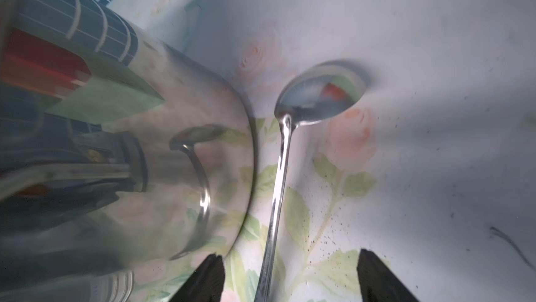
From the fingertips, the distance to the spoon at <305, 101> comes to 0.105 m.
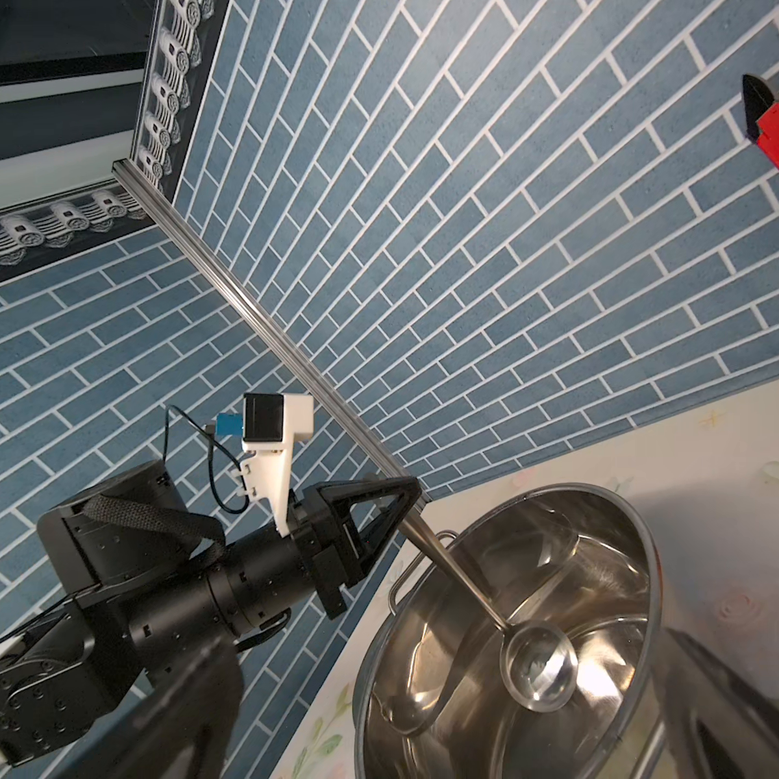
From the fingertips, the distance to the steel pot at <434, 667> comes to 0.379 m.
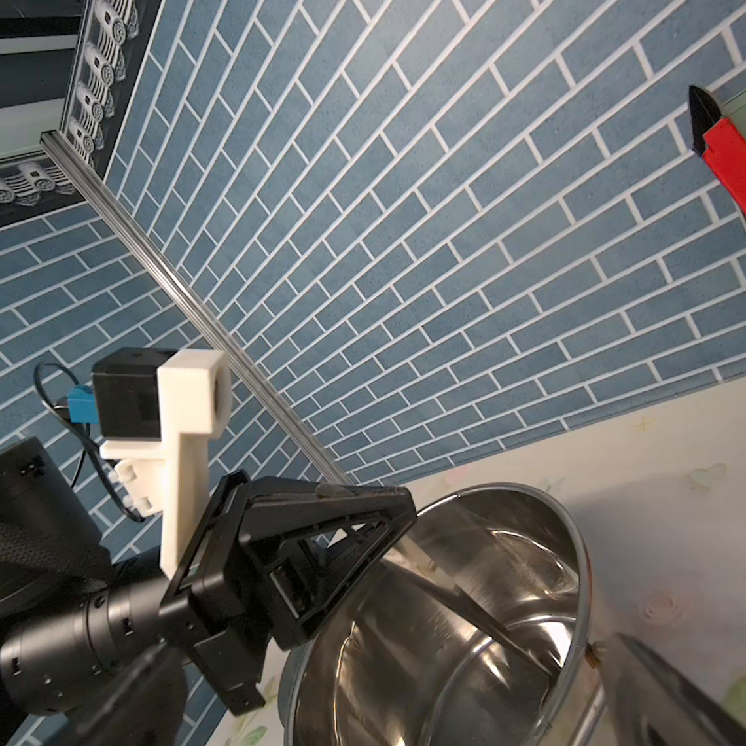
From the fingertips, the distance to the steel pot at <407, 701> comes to 0.412 m.
